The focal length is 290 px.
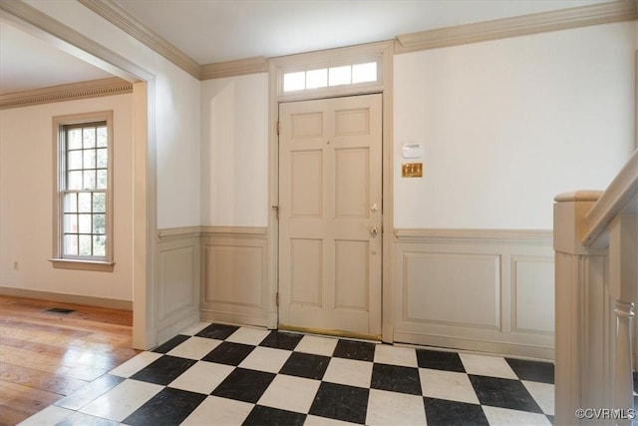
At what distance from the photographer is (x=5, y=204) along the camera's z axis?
3660 millimetres

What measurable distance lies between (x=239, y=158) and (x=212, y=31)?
1058 millimetres

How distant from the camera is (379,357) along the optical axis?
7.32 feet

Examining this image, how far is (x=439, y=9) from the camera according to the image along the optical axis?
6.83 ft

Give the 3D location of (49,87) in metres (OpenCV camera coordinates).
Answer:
(-3.16, -1.47, 3.37)

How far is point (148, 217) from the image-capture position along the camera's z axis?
92.4 inches

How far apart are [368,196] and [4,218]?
4615 millimetres

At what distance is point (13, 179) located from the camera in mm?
3615

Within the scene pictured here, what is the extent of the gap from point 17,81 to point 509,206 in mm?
5156

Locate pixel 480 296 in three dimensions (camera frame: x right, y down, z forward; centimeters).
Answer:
(130, 67, 230)

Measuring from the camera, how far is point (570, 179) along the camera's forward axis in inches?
84.0

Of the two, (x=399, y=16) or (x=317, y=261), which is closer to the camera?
(x=399, y=16)

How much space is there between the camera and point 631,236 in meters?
0.68

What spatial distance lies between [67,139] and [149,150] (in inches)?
81.6

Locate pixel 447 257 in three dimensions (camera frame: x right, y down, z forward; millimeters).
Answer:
(1051, 368, 2359)

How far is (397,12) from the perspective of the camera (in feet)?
6.92

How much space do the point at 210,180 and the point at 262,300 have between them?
1.30 metres

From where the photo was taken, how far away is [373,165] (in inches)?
97.7

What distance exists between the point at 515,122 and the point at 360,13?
1442 millimetres
